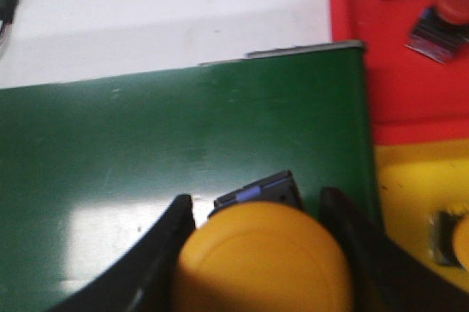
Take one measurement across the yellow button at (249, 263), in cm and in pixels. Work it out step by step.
True size ≈ 3.3 cm
Edges: (178, 263), (347, 263)
Size in the image = 347 - 178 = 169 px
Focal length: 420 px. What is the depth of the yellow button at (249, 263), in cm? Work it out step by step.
Depth = focal length * true size / size in the image = 420 * 3.3 / 169 = 8.2 cm
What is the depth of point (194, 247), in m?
0.083
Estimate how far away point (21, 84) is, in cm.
37.7
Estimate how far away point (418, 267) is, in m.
0.075
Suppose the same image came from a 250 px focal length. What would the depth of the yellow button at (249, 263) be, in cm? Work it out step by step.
Depth = focal length * true size / size in the image = 250 * 3.3 / 169 = 4.9 cm
